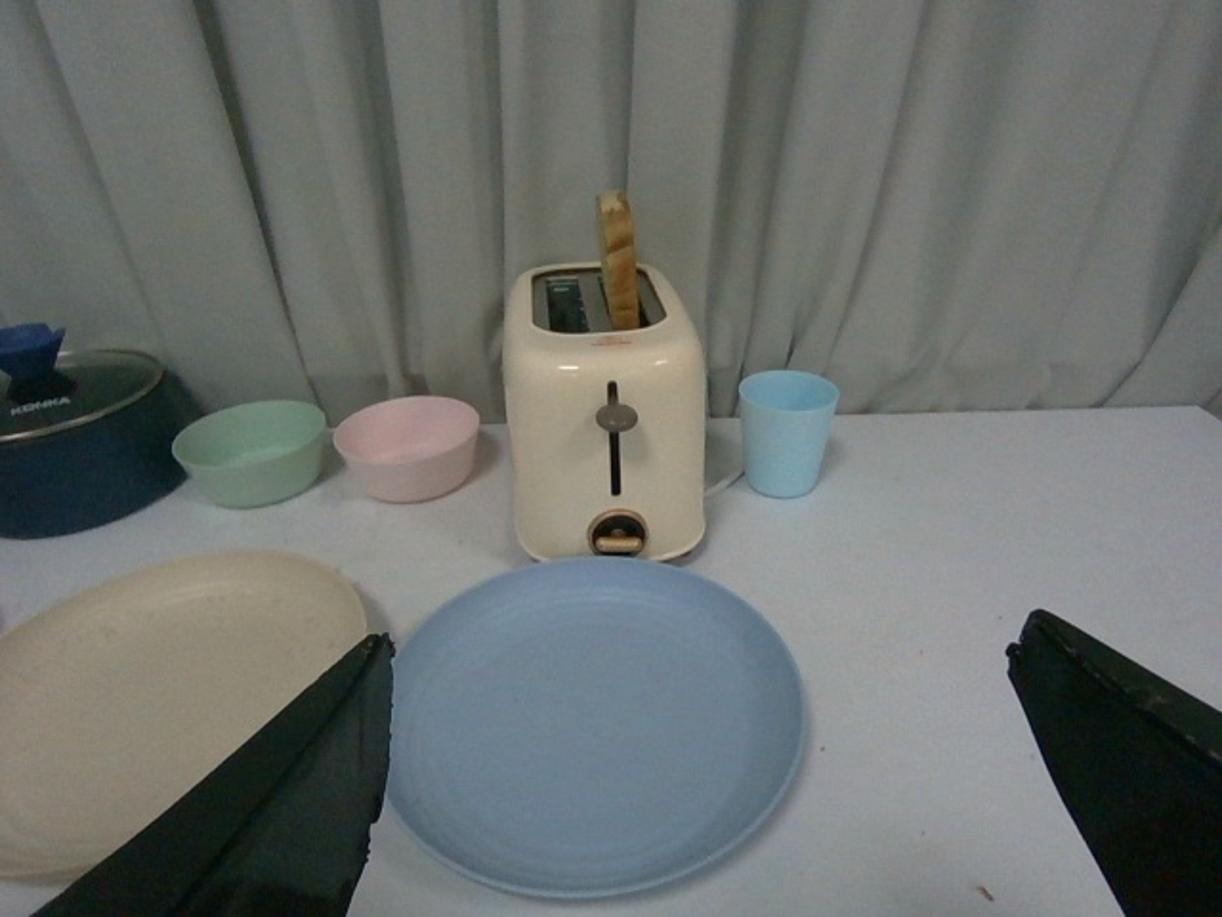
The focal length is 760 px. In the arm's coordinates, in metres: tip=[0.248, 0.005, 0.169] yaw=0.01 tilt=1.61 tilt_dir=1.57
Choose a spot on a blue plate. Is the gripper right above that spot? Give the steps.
Blue plate: at (592, 717)
Spot straight below the gripper: below the picture
Error right in the picture ≈ -0.025 m
Error up in the picture ≈ 0.226 m
Picture right, in the arm's axes = (cos(yaw), sin(yaw)) = (cos(0.01), sin(0.01)) = (1.000, 0.010)
Picture up, in the arm's axes = (-sin(yaw), cos(yaw)) = (-0.010, 1.000)
Move = error right × picture right + error up × picture up = -0.025 × (1.000, 0.010) + 0.226 × (-0.010, 1.000) = (-0.027, 0.226) m
Target = tip + move = (0.248, 0.005) + (-0.027, 0.226) = (0.221, 0.231) m
Length of the move = √((-0.027)² + 0.226²) = 0.228 m
Lined up (within 0.02 m)? 0.228 ≥ 0.02, so no
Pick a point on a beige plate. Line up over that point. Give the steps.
Beige plate: at (153, 688)
Spot straight below the gripper: below the picture
Error right in the picture ≈ -0.281 m
Error up in the picture ≈ 0.250 m
Picture right, in the arm's axes = (cos(yaw), sin(yaw)) = (cos(0.01), sin(0.01)) = (1.000, 0.010)
Picture up, in the arm's axes = (-sin(yaw), cos(yaw)) = (-0.010, 1.000)
Move = error right × picture right + error up × picture up = -0.281 × (1.000, 0.010) + 0.250 × (-0.010, 1.000) = (-0.284, 0.247) m
Target = tip + move = (0.248, 0.005) + (-0.284, 0.247) = (-0.036, 0.252) m
Length of the move = √((-0.284)² + 0.247²) = 0.376 m
Lined up to begin with (within 0.02 m)? 0.376 ≥ 0.02, so no
